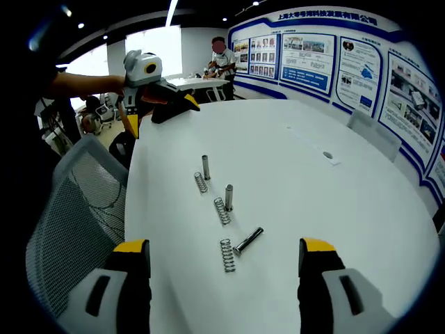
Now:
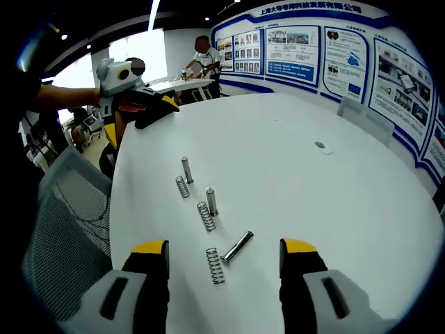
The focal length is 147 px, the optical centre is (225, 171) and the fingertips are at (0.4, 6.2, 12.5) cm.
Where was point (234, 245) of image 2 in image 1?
[246, 238]
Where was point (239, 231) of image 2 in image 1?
[251, 226]
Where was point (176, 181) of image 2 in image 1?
[195, 177]
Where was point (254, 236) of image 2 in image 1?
[264, 232]
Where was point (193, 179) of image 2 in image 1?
[210, 177]
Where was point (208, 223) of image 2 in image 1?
[224, 217]
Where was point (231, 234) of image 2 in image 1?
[243, 228]
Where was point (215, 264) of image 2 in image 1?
[228, 253]
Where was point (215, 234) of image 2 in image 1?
[230, 228]
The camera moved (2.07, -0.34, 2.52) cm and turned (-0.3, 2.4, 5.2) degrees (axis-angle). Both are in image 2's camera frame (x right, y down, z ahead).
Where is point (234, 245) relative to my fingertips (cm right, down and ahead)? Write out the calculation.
Match in image 1: (246, 238)
Lens distortion: too large to triangulate
Depth by eye ~ 18.7 cm
Right of the camera ~ 1.3 cm
Down from the camera ~ 10.3 cm
Offset = (right, down, depth) - fingertips = (1.3, 10.3, 18.7) - (0.4, 6.2, 12.5) = (0.9, 4.1, 6.2) cm
Would the fingertips close on that exact spot? no
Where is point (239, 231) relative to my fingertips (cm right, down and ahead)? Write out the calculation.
Match in image 1: (251, 226)
Lens distortion: too large to triangulate
Depth by eye ~ 21.1 cm
Right of the camera ~ 2.2 cm
Down from the camera ~ 9.1 cm
Offset = (right, down, depth) - fingertips = (2.2, 9.1, 21.1) - (0.4, 6.2, 12.5) = (1.8, 2.9, 8.6) cm
Would the fingertips close on that exact spot? no
